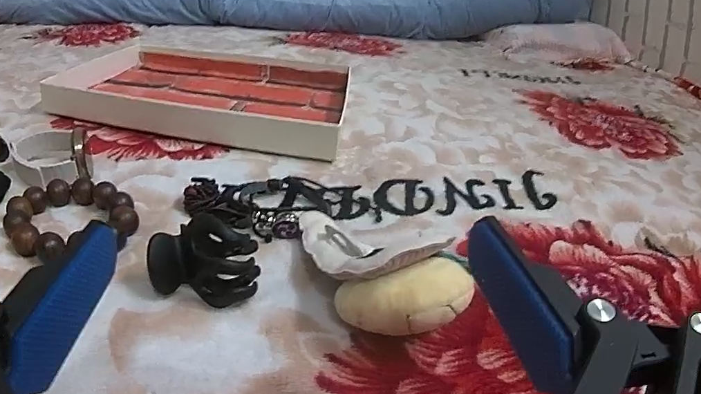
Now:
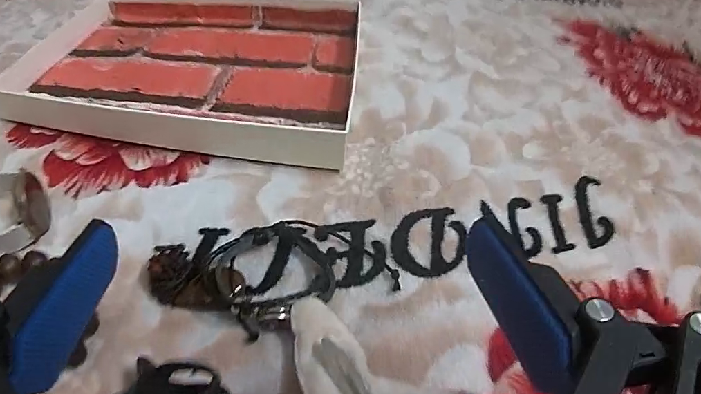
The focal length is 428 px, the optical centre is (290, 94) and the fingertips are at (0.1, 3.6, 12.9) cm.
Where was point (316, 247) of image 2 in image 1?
[317, 194]
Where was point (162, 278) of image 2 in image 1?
[196, 197]
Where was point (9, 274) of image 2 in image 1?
[56, 194]
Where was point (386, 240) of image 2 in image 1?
[369, 196]
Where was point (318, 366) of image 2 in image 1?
[323, 241]
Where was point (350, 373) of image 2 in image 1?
[349, 246]
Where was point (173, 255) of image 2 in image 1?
[206, 184]
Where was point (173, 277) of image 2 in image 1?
[206, 197]
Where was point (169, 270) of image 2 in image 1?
[202, 192]
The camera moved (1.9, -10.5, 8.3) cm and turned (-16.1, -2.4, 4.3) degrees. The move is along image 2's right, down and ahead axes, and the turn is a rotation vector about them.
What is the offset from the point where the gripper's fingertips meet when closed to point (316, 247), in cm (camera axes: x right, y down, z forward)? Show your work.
Match in image 1: (317, 194)
Lens distortion: small
With the camera's turn undone = (317, 194) rotated by (16.1, 2.4, -4.3) degrees = (337, 69)
Disparity in y = 69 - 247 = -178 px
Pixels from centre = 69 - 94 = -25 px
Depth = (focal length * move down - pixels from centre * move ahead) / disparity = (428 * (-10.5) - (-25) * 8.3) / (-178) = (-4494 - (-207.5)) / (-178) = -4286.5 / (-178) = 24.1 cm
Right of the camera ~ 1.6 cm
Down from the camera ~ 9.0 cm
From the fingertips = (right, down, depth) - fingertips = (1.6, 9.0, 24.1) - (0.1, 3.6, 12.9) = (1.5, 5.4, 11.2) cm
Between the fingers? no
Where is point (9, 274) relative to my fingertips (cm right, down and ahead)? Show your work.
Match in image 1: (56, 194)
Lens distortion: too large to triangulate
Depth by eye ~ 20.1 cm
Right of the camera ~ -17.0 cm
Down from the camera ~ 10.9 cm
From the fingertips = (right, down, depth) - fingertips = (-17.0, 10.9, 20.1) - (0.1, 3.6, 12.9) = (-17.1, 7.3, 7.2) cm
Between the fingers? no
